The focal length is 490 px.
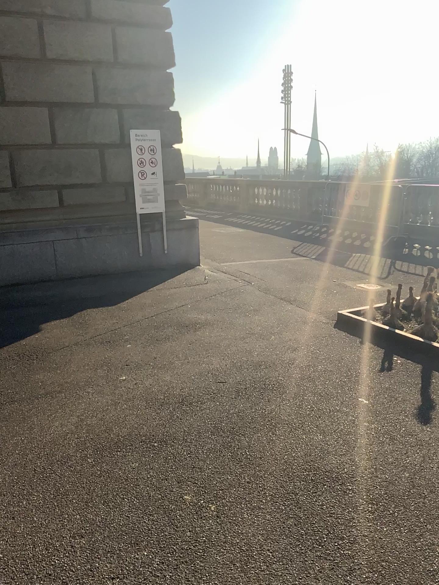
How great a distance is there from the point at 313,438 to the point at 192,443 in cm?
68

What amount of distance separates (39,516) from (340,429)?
166 cm

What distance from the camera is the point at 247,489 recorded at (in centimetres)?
231

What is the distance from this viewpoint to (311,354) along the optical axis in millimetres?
4062

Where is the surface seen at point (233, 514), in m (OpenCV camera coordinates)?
(0.06, 1.00, 2.13)

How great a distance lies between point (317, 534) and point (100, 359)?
2360 millimetres

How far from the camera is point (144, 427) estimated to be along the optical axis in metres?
2.88

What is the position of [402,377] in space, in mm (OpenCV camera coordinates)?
(1348, 667, 3562)

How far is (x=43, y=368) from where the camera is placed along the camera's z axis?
3.72 m

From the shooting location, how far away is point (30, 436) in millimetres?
2801

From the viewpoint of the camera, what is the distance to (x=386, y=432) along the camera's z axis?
280cm

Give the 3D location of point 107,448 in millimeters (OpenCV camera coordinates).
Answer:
(-609, 888, 2664)

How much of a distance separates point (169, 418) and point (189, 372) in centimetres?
70

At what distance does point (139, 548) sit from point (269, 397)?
1485 millimetres

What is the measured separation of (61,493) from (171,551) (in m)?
0.66

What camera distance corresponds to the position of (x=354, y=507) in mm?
2162

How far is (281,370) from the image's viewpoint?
12.2ft

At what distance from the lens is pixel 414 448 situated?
8.61ft
